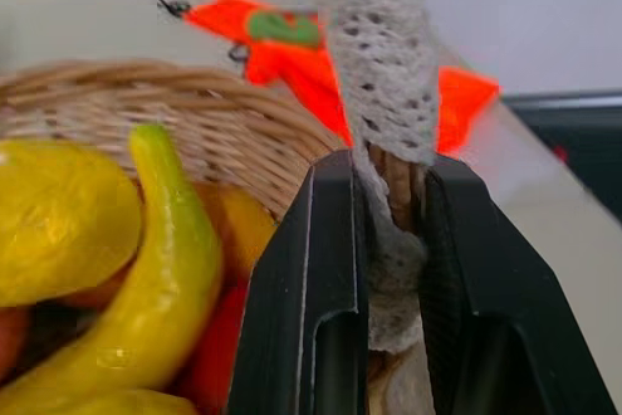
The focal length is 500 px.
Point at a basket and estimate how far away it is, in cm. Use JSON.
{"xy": [241, 133], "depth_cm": 22.1}
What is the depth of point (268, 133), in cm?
21.9
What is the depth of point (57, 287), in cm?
14.9
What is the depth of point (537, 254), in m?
0.07
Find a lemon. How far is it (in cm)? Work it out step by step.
Position in the image: (40, 215)
Endpoints: (38, 140), (38, 299)
Apparent size = 299 − 140 = 159 px
Real size ≈ 4.9 cm
Depth = focal length × real size / apparent size = 500 × 4.9 / 159 = 15.4 cm
